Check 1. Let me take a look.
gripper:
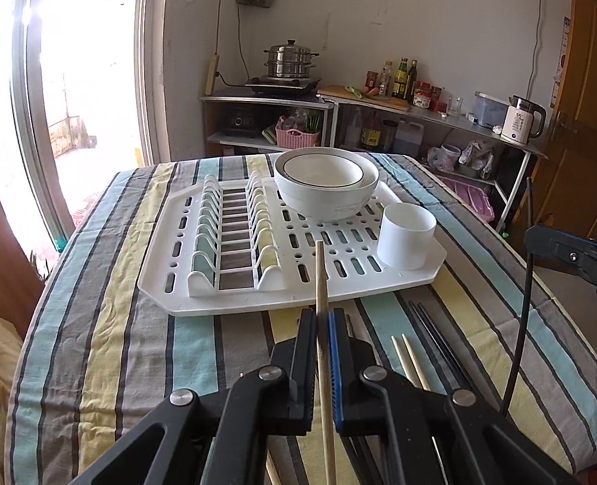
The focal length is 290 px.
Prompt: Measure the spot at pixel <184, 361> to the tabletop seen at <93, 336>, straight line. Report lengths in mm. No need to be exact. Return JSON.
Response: {"value_mm": 119}

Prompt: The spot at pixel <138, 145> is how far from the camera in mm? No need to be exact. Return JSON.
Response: {"value_mm": 1321}

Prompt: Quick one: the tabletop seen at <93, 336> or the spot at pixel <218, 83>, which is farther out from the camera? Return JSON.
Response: {"value": "spot at pixel <218, 83>"}

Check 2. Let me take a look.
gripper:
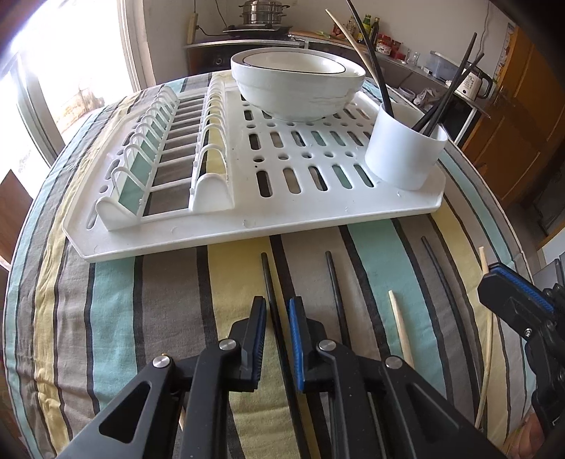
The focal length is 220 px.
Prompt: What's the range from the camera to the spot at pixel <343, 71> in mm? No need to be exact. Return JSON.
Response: {"value_mm": 170}

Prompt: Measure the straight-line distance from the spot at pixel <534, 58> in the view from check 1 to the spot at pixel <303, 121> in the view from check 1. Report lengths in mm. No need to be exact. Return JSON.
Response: {"value_mm": 1512}

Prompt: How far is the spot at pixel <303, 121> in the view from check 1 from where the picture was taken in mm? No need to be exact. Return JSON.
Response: {"value_mm": 1395}

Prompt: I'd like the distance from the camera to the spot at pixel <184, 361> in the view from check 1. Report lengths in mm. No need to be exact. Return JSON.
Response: {"value_mm": 246}

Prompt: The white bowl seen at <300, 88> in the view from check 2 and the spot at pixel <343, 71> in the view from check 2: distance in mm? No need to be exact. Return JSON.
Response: {"value_mm": 68}

